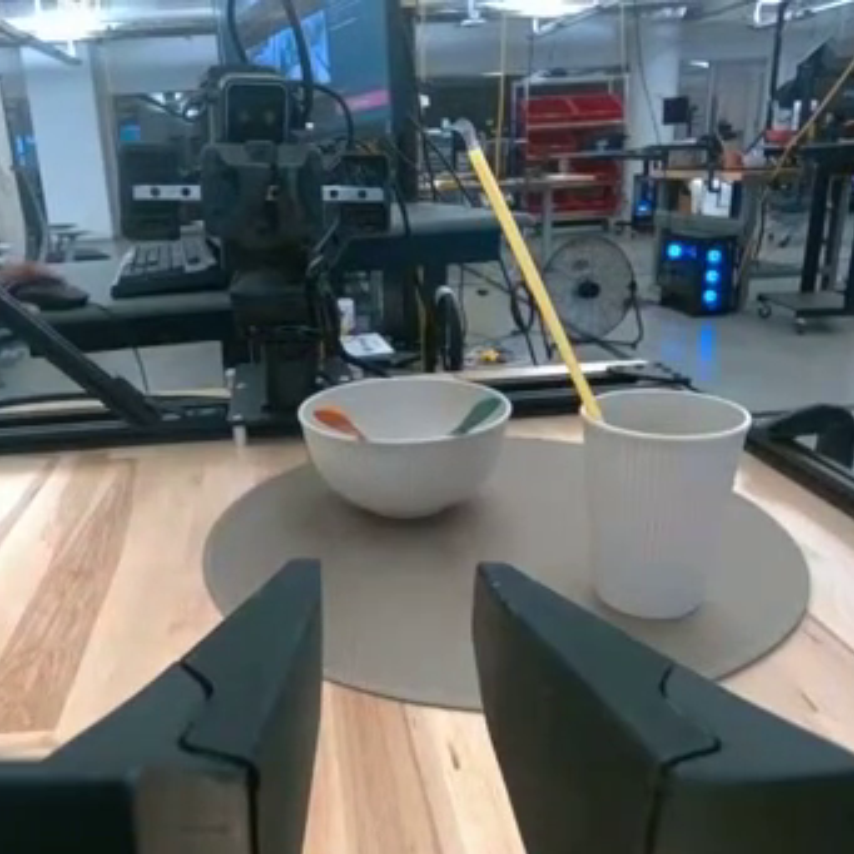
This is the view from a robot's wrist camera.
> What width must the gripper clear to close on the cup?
About 6.8cm.
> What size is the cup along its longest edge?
About 12.4cm.
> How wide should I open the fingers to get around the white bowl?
About 12.7cm.
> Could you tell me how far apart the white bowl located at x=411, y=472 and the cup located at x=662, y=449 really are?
About 17.3cm.
